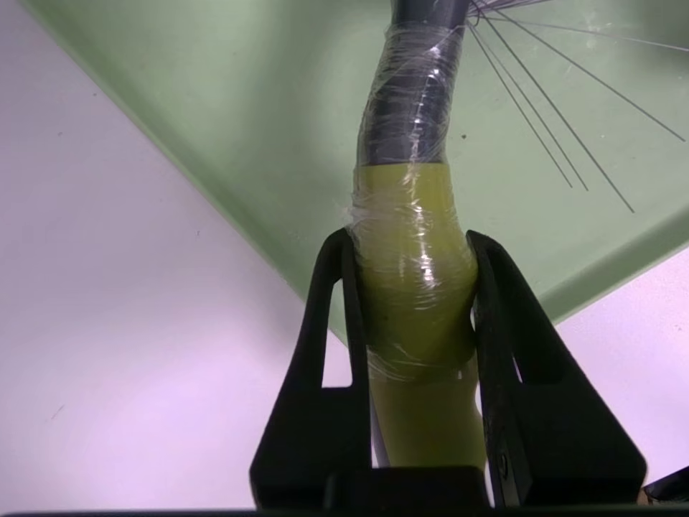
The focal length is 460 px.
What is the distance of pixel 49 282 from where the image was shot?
212 millimetres

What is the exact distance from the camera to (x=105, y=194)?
0.194 metres

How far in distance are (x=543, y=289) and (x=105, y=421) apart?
225 millimetres

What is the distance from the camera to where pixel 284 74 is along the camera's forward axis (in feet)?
0.553

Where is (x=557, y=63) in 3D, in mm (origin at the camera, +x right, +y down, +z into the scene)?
(76, -70, 160)

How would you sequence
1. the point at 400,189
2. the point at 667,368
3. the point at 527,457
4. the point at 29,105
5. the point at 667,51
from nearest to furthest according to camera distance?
the point at 527,457, the point at 400,189, the point at 667,51, the point at 29,105, the point at 667,368

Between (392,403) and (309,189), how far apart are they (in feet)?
0.314

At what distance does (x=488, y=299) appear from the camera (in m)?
0.103

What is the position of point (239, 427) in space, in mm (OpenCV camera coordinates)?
(-53, 87, 240)

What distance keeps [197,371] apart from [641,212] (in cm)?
21.1

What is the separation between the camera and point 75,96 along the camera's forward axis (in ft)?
0.587

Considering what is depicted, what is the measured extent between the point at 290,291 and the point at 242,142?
6.6 cm

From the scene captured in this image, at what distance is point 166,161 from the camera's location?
187 millimetres

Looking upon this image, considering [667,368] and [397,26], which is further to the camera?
[667,368]

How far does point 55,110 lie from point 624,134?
21.6cm

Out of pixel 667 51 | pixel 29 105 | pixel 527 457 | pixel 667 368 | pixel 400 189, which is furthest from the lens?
pixel 667 368

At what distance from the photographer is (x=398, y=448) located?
12.3 centimetres

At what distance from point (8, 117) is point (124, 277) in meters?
0.074

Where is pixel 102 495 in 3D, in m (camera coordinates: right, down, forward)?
(-0.134, 0.132, 0.265)

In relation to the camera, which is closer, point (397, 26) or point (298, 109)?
point (397, 26)

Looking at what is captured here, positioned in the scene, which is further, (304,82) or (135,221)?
(135,221)

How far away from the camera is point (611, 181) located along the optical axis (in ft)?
0.578

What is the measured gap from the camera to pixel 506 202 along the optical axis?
182mm
